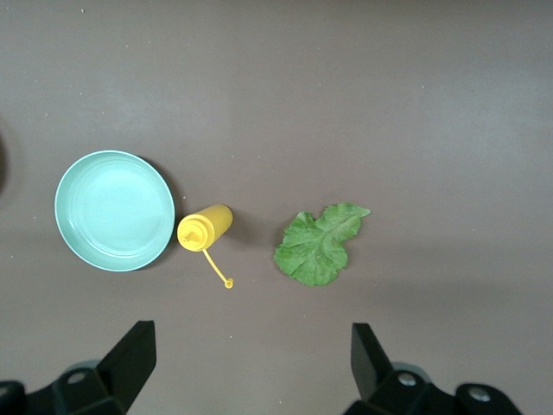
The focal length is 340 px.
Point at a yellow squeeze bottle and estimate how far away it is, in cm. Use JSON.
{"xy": [202, 226], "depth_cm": 40.8}
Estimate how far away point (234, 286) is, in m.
0.574
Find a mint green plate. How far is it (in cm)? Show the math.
Location: (114, 207)
Edge pixels: (87, 156), (142, 266)
Size in the image = sqrt((142 - 87)**2 + (266 - 156)**2) = 123 px
True size ~ 19.7 cm
Distance from the camera = focal length * true size / size in the image = 340 * 19.7 / 123 = 54.5 cm
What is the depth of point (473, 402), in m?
0.092
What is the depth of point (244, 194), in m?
0.551
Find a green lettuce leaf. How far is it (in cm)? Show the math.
Location: (312, 255)
Edge pixels: (299, 281), (336, 204)
Size in the image = sqrt((336 - 299)**2 + (281 - 204)**2) = 85 px
True size ~ 14.3 cm
Distance from the camera = focal length * true size / size in the image = 340 * 14.3 / 85 = 57.2 cm
